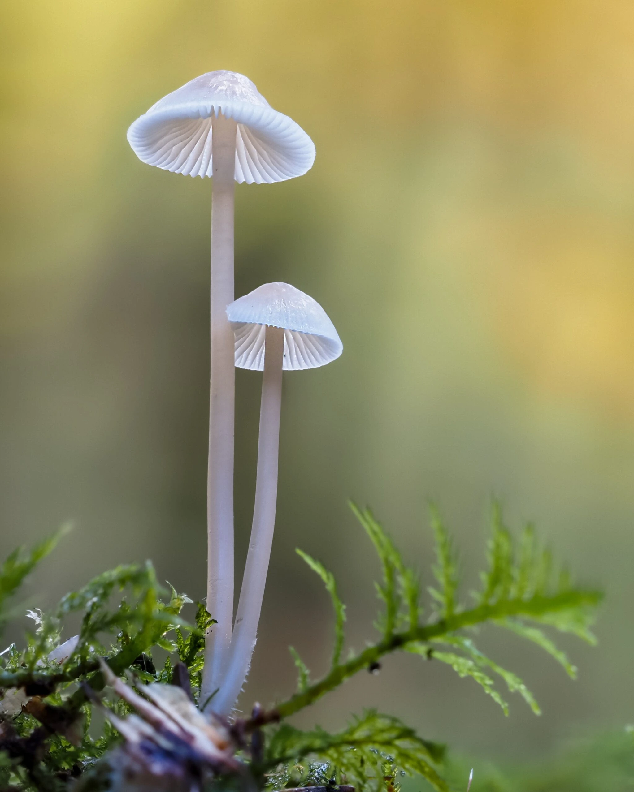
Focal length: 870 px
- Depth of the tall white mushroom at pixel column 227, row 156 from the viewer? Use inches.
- 2.3 inches
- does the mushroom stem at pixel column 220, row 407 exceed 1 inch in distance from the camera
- yes
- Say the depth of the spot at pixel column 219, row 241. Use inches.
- 2.3 inches
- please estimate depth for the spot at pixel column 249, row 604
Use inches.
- 2.2 inches
